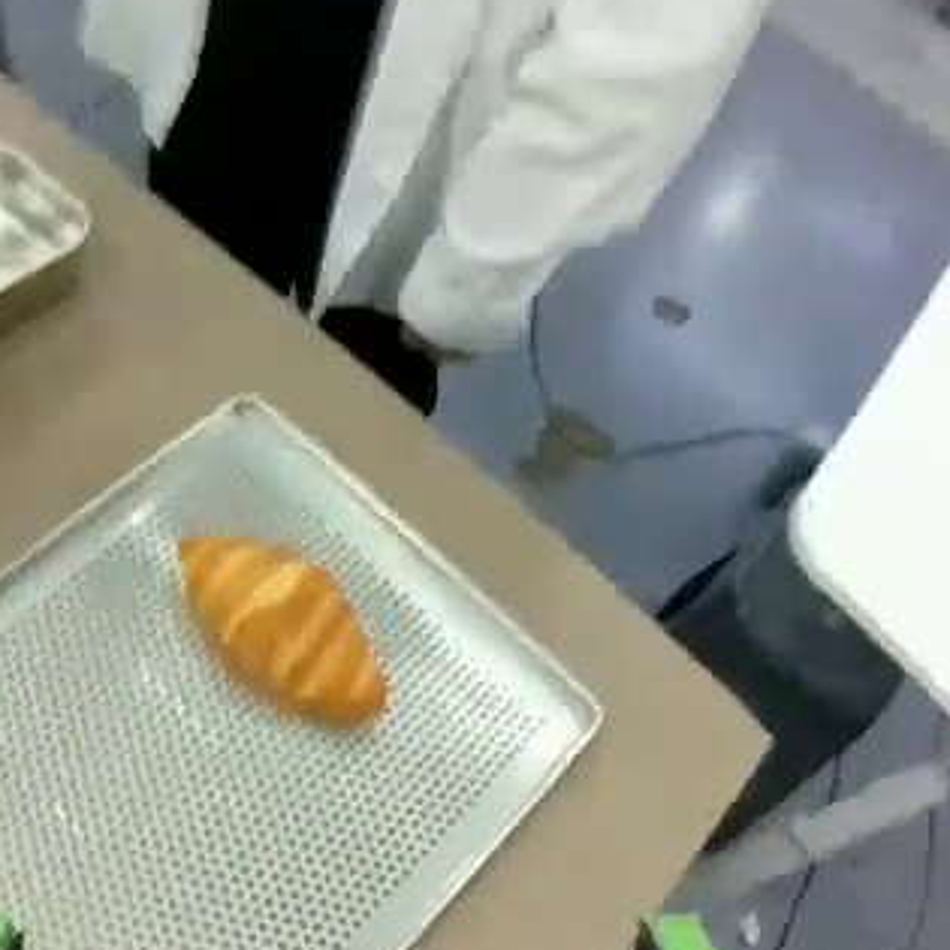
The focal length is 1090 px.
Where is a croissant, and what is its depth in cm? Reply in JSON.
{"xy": [269, 607], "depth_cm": 58.2}
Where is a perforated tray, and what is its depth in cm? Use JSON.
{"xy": [215, 864], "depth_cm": 56.7}
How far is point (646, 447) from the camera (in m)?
1.948
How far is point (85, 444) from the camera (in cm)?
65.7
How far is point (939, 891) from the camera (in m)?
1.704
